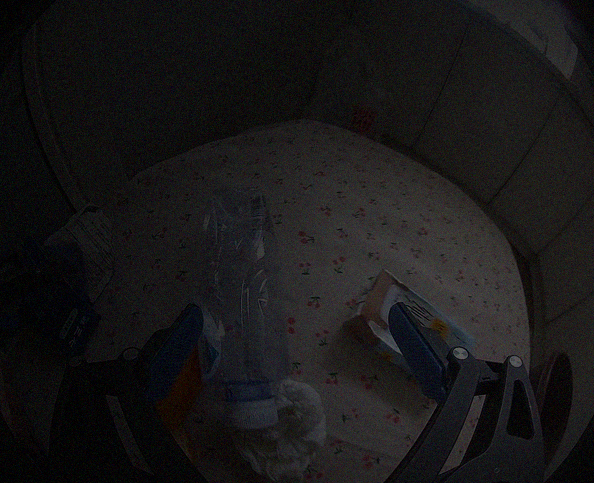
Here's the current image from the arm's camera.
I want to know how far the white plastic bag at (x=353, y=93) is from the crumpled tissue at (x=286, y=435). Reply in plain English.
Roughly 30.3 in.
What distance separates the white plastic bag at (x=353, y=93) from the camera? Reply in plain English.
That's 22.8 in.
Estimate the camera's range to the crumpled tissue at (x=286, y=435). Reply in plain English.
Roughly 4.2 in from the viewpoint.
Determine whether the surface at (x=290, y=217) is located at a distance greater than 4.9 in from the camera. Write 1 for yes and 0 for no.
1
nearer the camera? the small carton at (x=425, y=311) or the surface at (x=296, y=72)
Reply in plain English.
I'd say the small carton at (x=425, y=311).
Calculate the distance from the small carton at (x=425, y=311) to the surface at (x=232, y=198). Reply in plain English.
Approximately 7.4 in.
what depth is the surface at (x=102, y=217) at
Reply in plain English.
6.8 in, roughly.
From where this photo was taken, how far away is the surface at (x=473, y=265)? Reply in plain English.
It's roughly 9.6 in from the lens.
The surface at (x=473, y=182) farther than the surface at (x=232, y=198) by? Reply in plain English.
The gap is 20.2 in.
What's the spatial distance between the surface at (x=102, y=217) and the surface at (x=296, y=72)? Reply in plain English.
Roughly 25.3 in.
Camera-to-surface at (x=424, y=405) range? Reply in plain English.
Roughly 5.6 in.
